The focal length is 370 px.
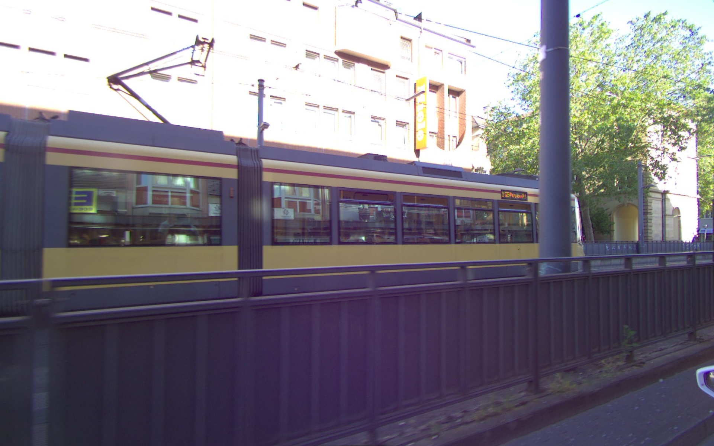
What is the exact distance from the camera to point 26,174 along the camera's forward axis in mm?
5669

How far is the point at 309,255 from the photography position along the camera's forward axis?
311 inches

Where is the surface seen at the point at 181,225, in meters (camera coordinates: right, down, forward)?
(-3.32, 0.00, 6.81)

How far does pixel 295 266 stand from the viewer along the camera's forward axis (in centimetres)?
770

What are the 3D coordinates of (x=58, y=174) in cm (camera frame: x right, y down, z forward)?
(-480, -78, 582)

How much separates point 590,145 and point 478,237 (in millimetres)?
32342

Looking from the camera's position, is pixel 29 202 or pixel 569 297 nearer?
pixel 569 297

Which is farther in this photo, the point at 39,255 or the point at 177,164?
the point at 177,164

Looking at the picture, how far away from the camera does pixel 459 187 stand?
1028 cm

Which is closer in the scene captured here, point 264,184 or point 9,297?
point 9,297

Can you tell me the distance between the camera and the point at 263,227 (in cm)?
742

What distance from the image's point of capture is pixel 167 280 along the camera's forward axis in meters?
6.51

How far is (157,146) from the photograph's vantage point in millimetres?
6704

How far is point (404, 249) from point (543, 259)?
6.06 meters

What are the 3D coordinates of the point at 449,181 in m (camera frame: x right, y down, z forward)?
(2.47, -1.17, 10.10)

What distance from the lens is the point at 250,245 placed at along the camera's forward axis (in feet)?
24.2

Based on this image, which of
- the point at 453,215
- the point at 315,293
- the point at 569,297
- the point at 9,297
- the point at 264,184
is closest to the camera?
the point at 569,297

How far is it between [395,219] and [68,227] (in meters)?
6.44

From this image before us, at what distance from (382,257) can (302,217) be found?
3.07 m

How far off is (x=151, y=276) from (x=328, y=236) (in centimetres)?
356

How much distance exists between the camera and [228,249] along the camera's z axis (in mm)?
7050

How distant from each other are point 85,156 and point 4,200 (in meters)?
1.24

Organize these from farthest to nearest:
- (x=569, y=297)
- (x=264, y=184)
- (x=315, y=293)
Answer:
(x=315, y=293), (x=264, y=184), (x=569, y=297)
